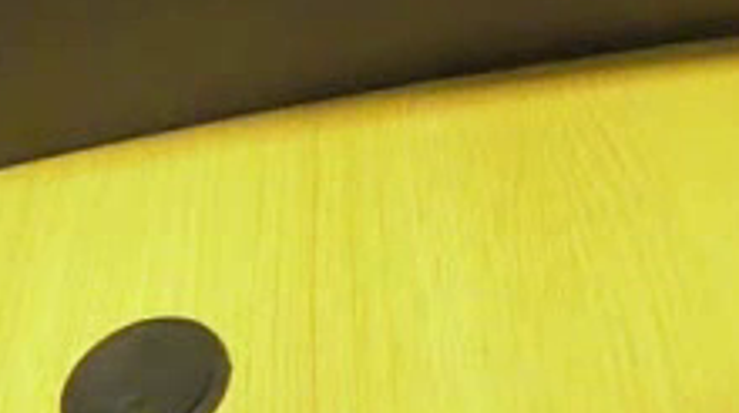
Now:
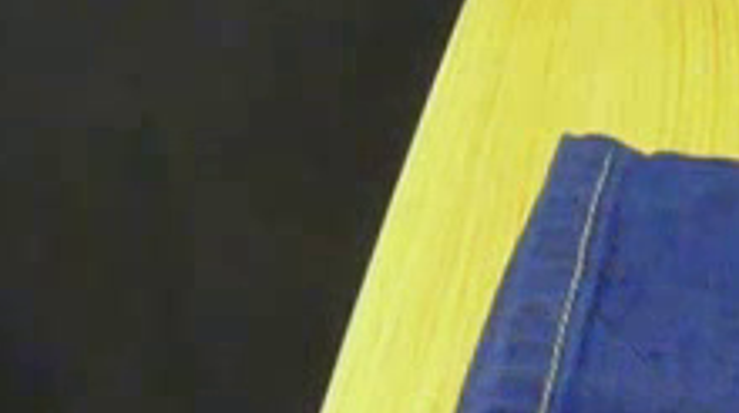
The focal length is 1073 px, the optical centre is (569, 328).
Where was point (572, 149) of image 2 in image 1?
out of view
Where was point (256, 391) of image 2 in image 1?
out of view
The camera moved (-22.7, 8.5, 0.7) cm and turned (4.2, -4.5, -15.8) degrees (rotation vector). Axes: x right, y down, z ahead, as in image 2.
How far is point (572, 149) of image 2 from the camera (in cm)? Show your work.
Match in image 1: out of view, so can't triangulate
Estimated depth ≈ 25.7 cm
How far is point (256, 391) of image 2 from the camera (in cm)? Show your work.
Match in image 1: out of view, so can't triangulate
Estimated depth ≈ 49.8 cm
